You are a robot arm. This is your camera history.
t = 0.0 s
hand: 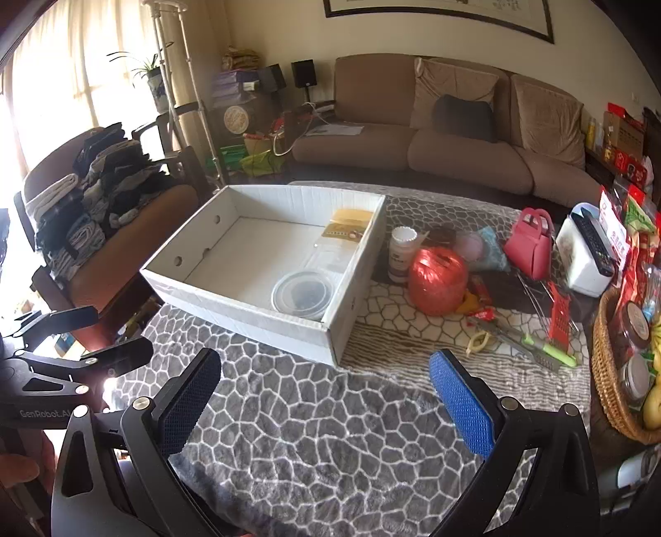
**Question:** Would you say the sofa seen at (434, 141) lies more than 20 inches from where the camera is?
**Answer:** Yes

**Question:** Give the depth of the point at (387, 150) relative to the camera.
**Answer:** About 42.2 inches

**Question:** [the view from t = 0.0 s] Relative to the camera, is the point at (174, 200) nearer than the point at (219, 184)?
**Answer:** Yes

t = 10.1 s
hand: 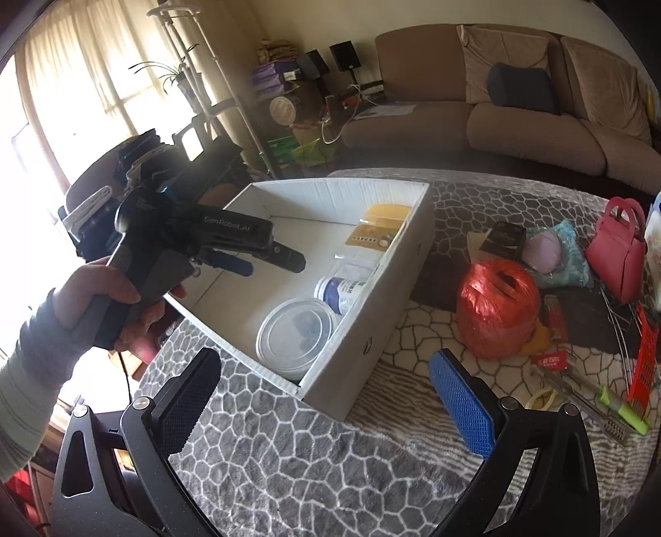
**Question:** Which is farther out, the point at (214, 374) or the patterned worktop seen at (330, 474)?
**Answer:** The patterned worktop seen at (330, 474)

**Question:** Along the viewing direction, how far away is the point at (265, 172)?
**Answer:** About 55.8 inches

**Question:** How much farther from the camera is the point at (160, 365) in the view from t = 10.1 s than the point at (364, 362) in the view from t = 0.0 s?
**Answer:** 2.0 inches

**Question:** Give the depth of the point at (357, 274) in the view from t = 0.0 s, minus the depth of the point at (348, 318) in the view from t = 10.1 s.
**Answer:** 5.2 inches

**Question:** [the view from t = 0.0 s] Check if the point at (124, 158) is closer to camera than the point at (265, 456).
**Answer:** No

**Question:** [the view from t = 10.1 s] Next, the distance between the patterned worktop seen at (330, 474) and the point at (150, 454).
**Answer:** About 9.2 inches

